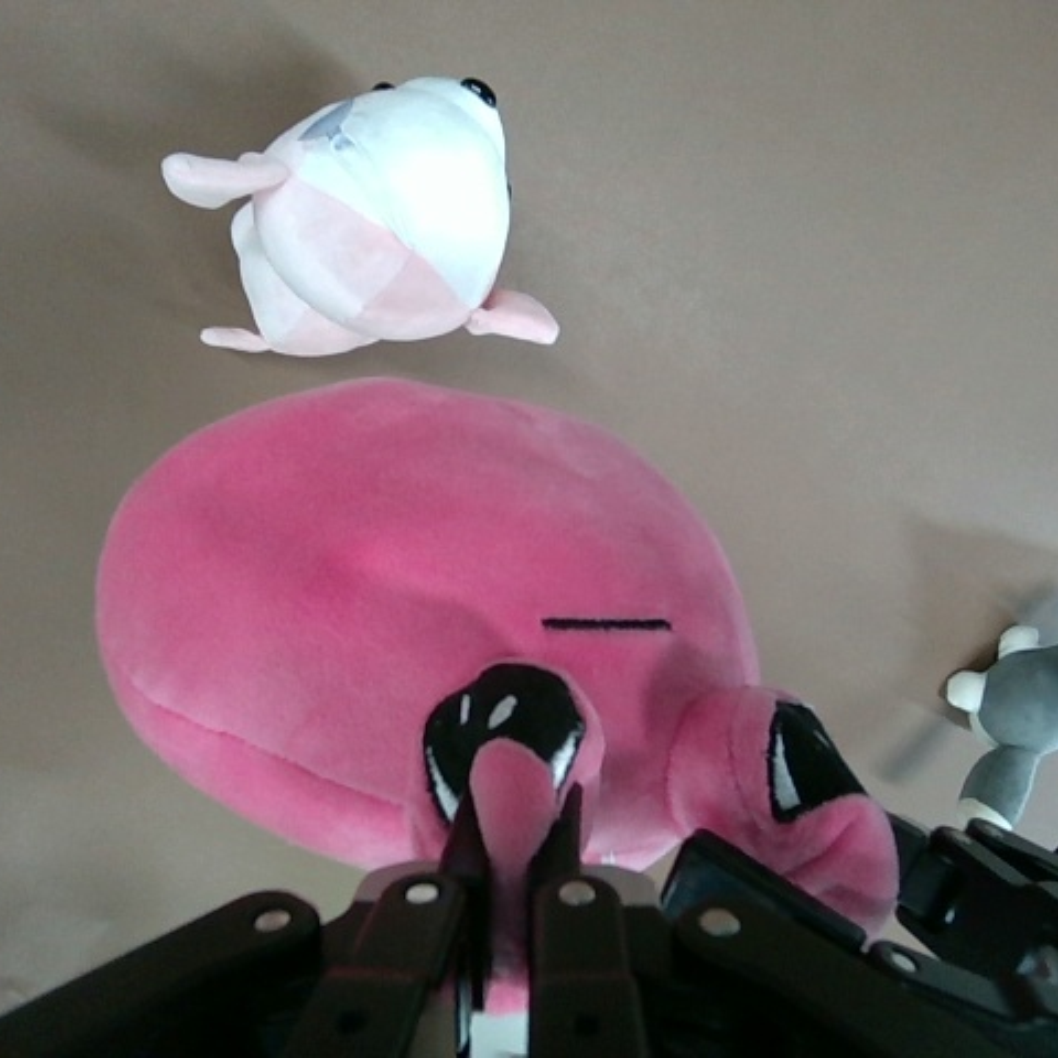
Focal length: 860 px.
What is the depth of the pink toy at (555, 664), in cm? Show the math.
Actual size ≈ 16.6 cm
Edges: (101, 577), (811, 713)
Apparent size = √((811 − 101)² + (713 − 577)²) = 723 px
Depth = focal length × actual size / apparent size = 860 × 16.6 / 723 = 19.7 cm
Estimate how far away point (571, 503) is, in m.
0.207
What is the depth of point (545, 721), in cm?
15.5
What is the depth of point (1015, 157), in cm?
60.4
